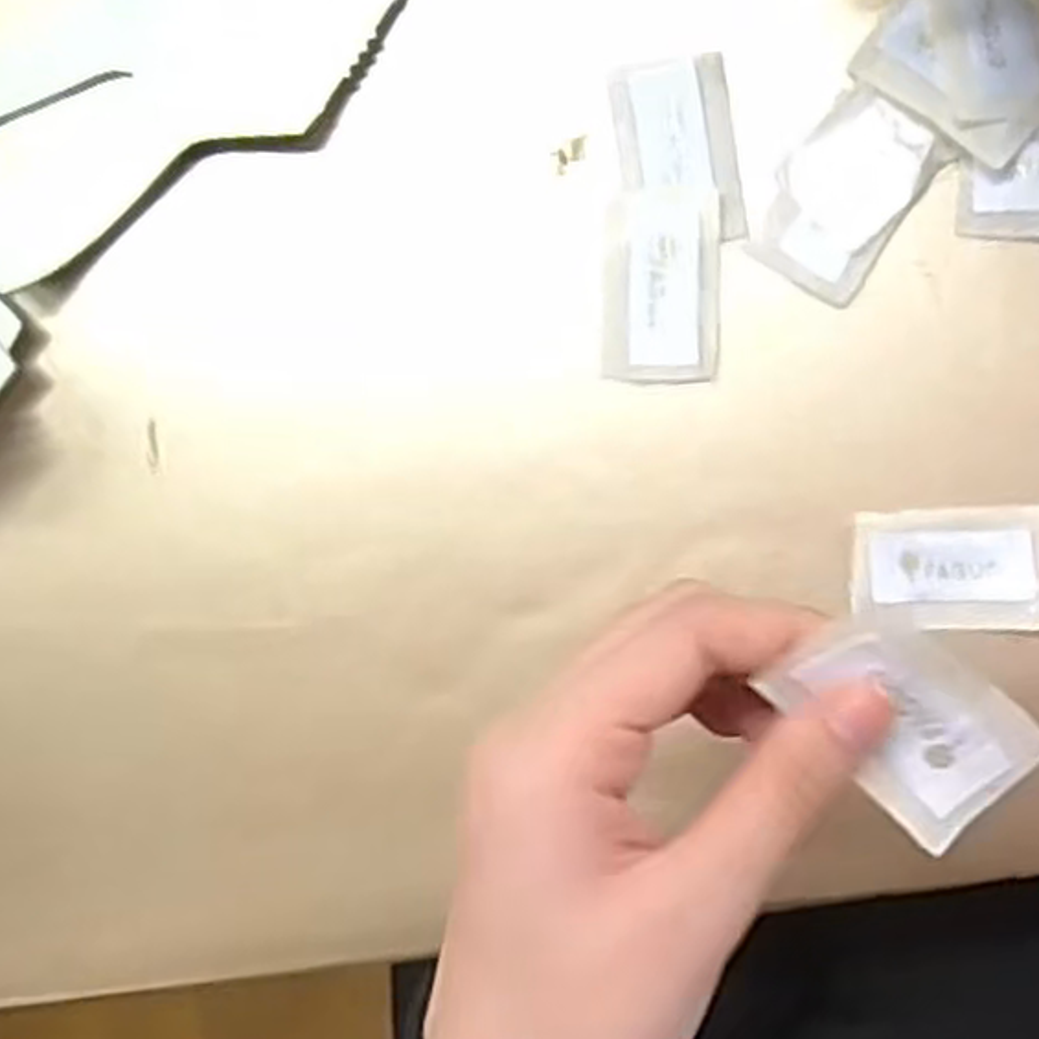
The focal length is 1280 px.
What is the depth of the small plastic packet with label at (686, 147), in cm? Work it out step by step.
Edge pixels: (694, 55), (721, 241)
Real span: about 5.4 cm
Apparent span = sqrt((721 - 694)^2 + (241 - 55)^2) = 188 px
Depth = focal length * real span / apparent span = 1280 * 5.4 / 188 = 36.8 cm
